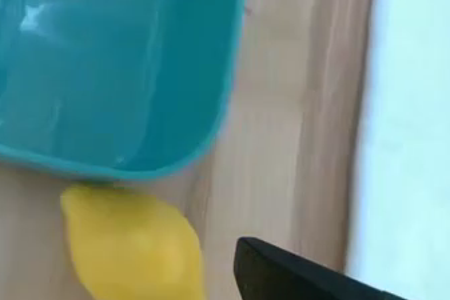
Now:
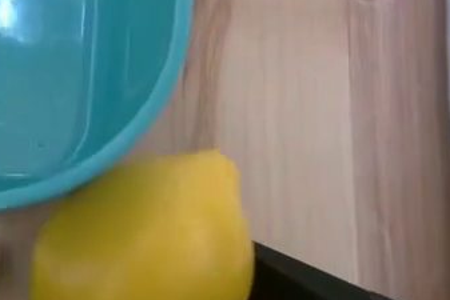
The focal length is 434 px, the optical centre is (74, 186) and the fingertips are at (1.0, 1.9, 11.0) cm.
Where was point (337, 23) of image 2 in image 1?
[296, 105]
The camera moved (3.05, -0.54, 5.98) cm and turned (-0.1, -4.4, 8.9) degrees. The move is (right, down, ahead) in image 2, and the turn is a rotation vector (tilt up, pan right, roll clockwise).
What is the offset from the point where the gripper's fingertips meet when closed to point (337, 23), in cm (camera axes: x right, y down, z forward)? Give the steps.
Same point in image 1: (296, 105)
Lens distortion: small
With the camera's turn undone = (296, 105) rotated by (0.1, 4.4, -8.9) degrees = (324, 63)
Parallax in y = 63 − 23 = 40 px
Pixels from centre = 63 − 186 = -123 px
Depth = (focal length × move down − pixels from centre × move ahead) ÷ parallax = (434 × (-0.54) − (-123) × 5.98) ÷ 40 = (-234.36 − (-735.54)) ÷ 40 = 501.18 ÷ 40 = 12.5 cm
Right of the camera = (x − centre x) × depth ÷ focal length = (337 − 74) × 12.5 ÷ 434 = 7.6 cm
Down from the camera = (y − centre y) × depth ÷ focal length = (23 − 186) × 12.5 ÷ 434 = -4.7 cm
From the fingertips = (right, down, depth) − fingertips = (7.6, -4.7, 12.5) − (1.0, 1.9, 11.0) = (6.6, -6.6, 1.5) cm
Between the fingers? no
